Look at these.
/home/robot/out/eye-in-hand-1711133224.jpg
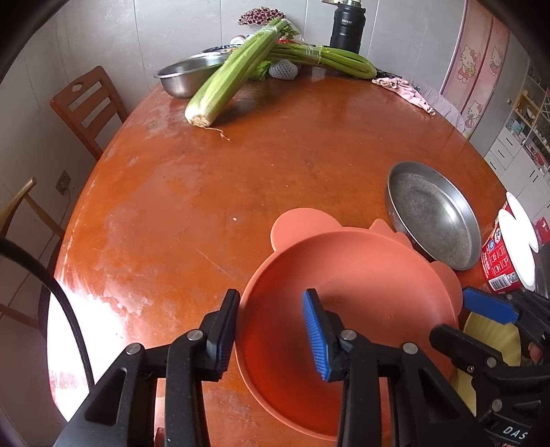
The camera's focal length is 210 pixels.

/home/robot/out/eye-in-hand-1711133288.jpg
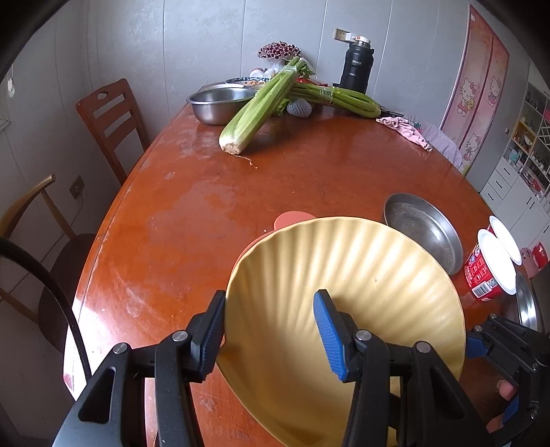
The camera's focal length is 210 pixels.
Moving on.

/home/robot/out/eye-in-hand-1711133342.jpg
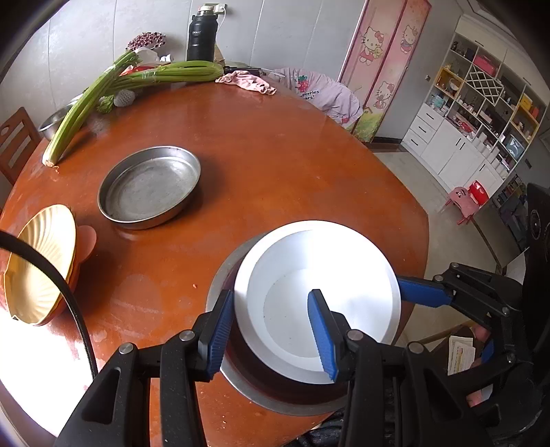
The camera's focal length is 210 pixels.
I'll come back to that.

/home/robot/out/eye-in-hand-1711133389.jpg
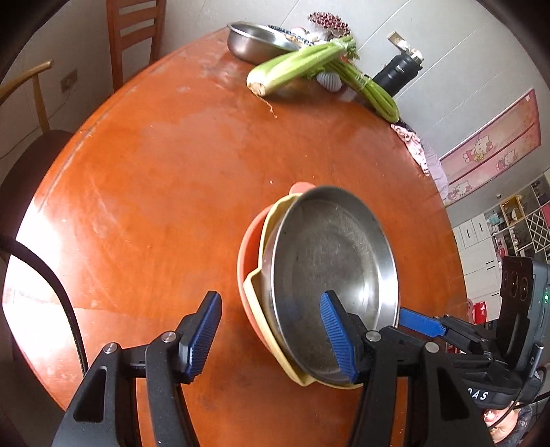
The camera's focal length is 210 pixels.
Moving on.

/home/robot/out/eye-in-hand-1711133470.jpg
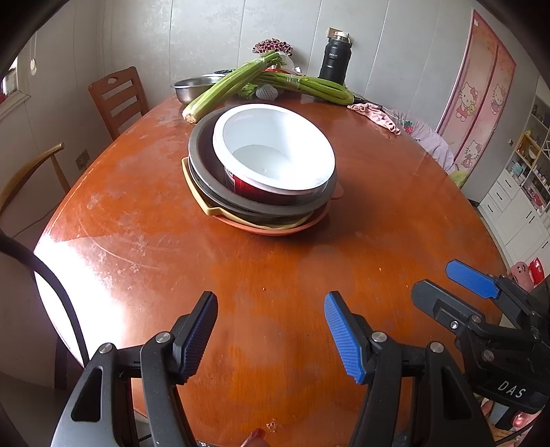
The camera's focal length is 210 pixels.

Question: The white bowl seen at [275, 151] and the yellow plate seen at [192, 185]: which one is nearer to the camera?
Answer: The yellow plate.

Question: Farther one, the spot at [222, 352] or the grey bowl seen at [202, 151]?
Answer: The grey bowl seen at [202, 151].

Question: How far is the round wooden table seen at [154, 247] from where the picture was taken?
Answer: 18.4 centimeters.

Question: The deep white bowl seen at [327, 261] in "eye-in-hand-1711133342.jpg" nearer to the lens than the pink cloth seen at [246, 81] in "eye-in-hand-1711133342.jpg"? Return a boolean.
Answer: True

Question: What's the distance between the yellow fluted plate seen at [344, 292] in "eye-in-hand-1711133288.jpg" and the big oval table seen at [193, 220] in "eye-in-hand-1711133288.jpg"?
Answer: 17.7 centimeters.

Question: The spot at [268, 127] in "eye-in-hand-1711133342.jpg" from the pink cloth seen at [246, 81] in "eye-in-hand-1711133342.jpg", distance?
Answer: 28.5 centimeters.

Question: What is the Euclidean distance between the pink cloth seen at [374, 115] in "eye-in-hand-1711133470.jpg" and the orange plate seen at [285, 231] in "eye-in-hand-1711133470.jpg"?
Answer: 62.7 centimeters.

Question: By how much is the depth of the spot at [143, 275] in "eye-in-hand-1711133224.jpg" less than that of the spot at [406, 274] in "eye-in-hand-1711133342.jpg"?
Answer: 8.3 centimeters.

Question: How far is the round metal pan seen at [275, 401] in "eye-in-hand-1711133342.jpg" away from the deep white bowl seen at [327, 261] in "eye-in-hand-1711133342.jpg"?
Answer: 10.6 centimeters.

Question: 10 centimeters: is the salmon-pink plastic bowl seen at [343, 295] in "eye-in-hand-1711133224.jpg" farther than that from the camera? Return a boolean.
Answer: True

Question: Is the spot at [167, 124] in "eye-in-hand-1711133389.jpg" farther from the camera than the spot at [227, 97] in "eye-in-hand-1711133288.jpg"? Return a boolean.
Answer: False

